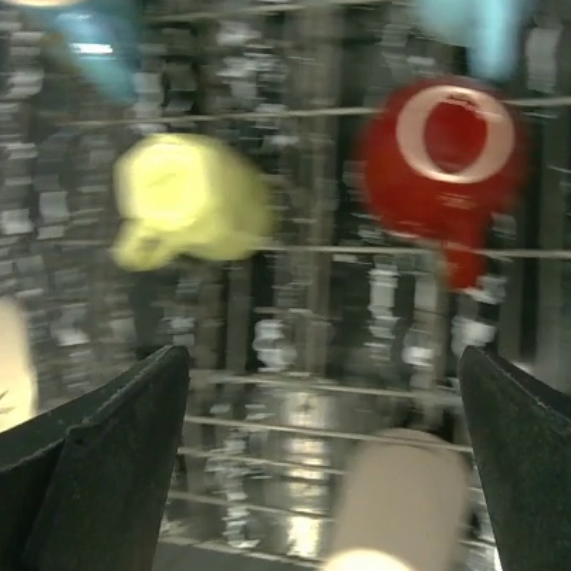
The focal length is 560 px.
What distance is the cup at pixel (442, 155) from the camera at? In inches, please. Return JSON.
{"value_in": 12.5}

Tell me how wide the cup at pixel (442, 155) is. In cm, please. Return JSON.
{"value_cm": 9.8}

